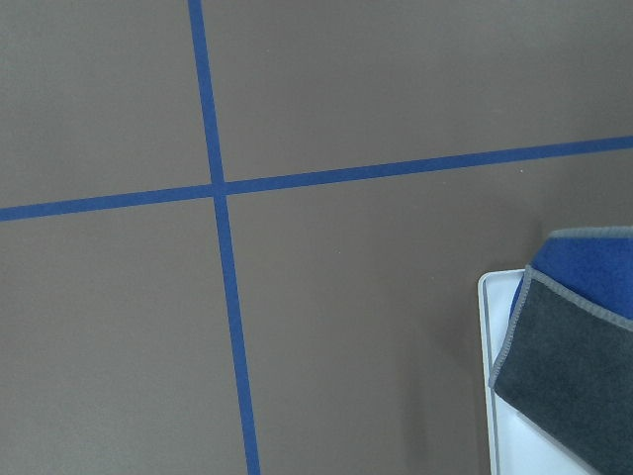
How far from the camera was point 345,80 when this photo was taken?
36.6 cm

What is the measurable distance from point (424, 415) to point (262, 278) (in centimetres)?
17.4

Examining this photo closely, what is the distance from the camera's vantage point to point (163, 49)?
0.359m

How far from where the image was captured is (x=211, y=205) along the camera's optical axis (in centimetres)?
36.5

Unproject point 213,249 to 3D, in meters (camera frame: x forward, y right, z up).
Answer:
(0.367, -0.083, -0.008)

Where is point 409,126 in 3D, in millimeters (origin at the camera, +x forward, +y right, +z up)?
(369, 75, 92)

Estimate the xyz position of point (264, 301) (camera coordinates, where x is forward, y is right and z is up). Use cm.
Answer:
(37.0, -4.2, -4.9)

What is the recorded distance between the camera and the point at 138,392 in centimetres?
36.8

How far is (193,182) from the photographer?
364 millimetres

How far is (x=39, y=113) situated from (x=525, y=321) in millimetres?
393

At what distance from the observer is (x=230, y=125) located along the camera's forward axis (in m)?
0.364

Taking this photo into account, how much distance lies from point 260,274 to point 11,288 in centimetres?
19.6

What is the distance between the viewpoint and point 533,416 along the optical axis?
0.319 meters

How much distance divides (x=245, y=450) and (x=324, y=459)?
6.5 cm

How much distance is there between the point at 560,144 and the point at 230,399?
0.338 metres

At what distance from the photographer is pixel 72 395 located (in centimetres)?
36.6

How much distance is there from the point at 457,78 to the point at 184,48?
218 mm

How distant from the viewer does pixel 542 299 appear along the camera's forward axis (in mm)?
298
